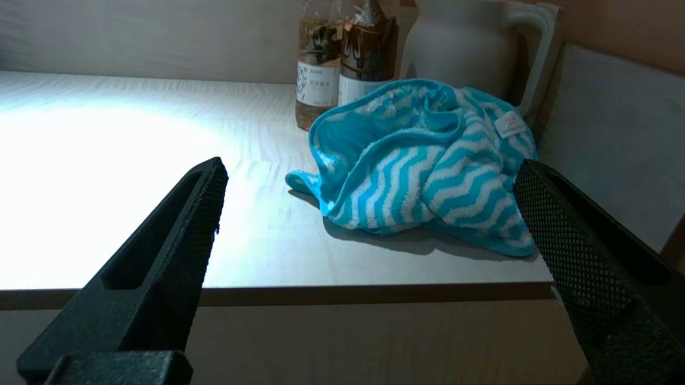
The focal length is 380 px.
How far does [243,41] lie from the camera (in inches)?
26.95

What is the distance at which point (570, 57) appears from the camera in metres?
0.39

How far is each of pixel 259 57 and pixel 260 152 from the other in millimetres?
314

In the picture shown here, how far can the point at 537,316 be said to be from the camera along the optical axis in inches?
12.71

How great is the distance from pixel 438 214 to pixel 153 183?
0.925 ft

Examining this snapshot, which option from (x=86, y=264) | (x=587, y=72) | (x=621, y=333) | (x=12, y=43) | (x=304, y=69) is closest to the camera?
(x=621, y=333)

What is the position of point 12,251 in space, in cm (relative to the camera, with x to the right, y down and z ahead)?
(-25.0, 4.4, 28.6)

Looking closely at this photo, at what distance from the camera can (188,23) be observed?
660 mm

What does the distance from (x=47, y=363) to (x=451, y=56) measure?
1.473ft

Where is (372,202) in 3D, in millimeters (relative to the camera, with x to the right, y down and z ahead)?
(25, 8, 323)

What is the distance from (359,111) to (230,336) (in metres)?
0.21

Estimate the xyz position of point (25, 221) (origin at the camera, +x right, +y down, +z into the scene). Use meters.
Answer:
(-0.266, 0.025, 0.316)

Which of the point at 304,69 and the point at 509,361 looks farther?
the point at 304,69

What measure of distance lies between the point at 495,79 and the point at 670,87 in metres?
0.18

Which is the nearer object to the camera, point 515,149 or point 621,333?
point 621,333

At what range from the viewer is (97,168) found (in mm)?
403

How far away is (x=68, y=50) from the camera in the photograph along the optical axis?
26.20 inches

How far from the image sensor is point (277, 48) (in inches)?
27.38

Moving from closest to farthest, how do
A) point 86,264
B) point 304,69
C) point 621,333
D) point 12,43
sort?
point 621,333
point 86,264
point 304,69
point 12,43

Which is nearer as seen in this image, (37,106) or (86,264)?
(86,264)

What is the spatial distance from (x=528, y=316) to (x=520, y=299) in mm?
25

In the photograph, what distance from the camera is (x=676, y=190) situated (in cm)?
28.6

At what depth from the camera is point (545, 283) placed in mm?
308
